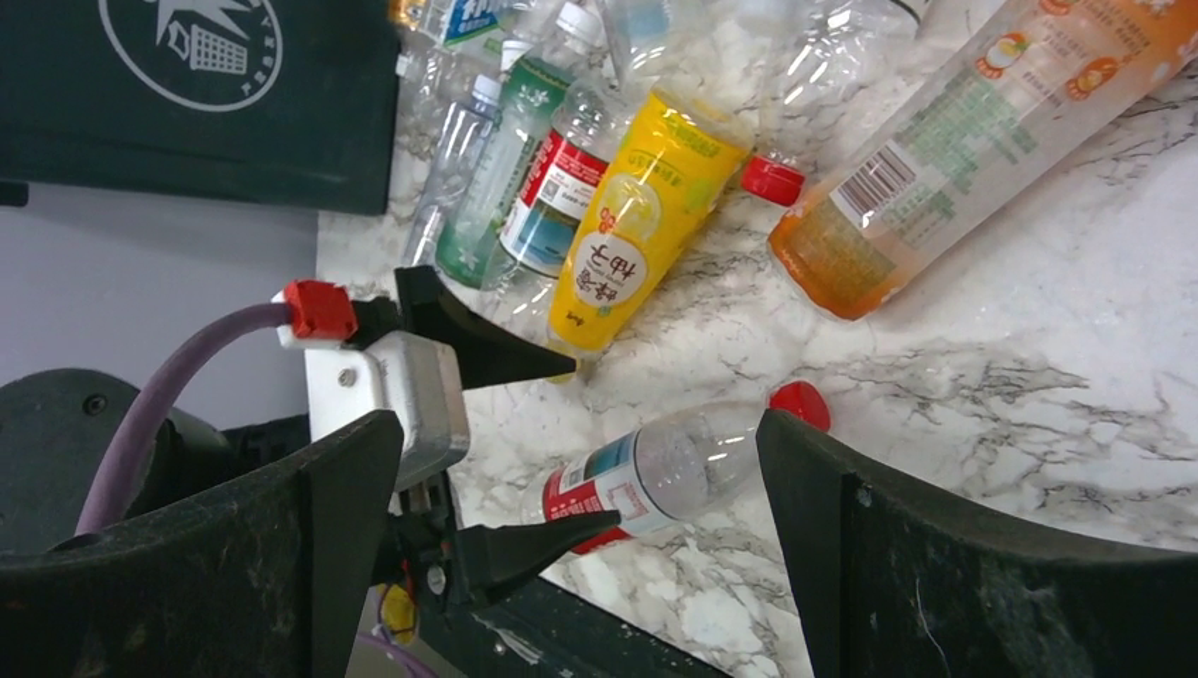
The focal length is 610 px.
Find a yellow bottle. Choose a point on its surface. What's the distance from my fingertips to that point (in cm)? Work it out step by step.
Where the fingertips would meet: at (575, 419), depth ≈ 14.9 cm
Yellow bottle: at (684, 151), depth ≈ 33.2 cm
Forward = object depth − fingertip depth = 33.2 − 14.9 = 18.3 cm
Right of the fingertips ≈ 5.1 cm
Down from the fingertips ≈ -12.2 cm
Distance = √(forward² + right² + down²) = √(18.3² + 5.1² + (-12.2)²) = 22.6 cm
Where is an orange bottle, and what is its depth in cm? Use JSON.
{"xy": [1067, 60], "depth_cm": 22.0}
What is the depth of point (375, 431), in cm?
13.0
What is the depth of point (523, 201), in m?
0.422
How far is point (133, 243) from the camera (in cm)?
69.1
